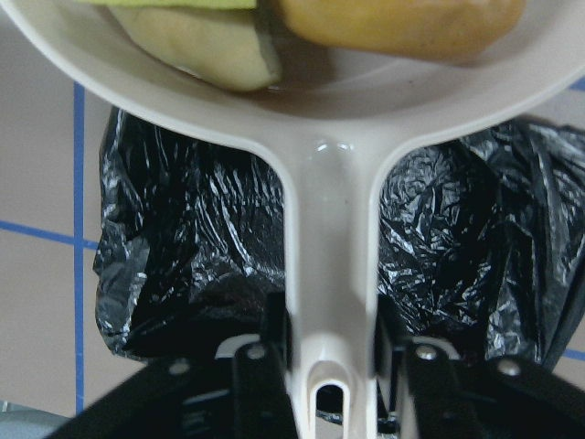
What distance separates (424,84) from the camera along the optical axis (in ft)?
0.529

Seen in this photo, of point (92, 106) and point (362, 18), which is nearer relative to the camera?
point (362, 18)

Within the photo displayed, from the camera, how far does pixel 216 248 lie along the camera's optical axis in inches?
13.76

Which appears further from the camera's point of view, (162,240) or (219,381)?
(162,240)

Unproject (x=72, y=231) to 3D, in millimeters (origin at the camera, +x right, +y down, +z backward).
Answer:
(-234, 14, -442)

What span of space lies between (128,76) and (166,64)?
0.025 m

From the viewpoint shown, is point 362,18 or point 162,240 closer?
point 362,18

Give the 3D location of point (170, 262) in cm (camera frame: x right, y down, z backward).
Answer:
(-10.3, 3.6, -34.6)

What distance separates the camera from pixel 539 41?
0.477 ft

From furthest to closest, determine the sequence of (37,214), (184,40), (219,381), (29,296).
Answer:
(29,296), (37,214), (184,40), (219,381)

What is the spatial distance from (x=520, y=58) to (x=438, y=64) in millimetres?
29

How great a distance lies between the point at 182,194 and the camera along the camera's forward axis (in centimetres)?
33.6

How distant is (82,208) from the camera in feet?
1.415

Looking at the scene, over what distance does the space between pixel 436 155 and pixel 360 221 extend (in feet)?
0.696

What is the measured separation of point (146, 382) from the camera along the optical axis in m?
0.095

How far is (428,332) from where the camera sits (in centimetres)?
35.7

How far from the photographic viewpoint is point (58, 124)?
1.334 feet

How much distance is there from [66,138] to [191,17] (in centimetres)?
32.2

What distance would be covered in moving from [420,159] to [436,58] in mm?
176

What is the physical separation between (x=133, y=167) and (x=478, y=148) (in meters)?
0.257

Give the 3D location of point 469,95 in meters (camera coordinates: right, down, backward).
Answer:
(0.060, -0.043, -0.146)

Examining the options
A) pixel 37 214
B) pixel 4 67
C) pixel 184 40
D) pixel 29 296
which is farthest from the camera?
pixel 29 296

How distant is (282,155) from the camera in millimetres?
136
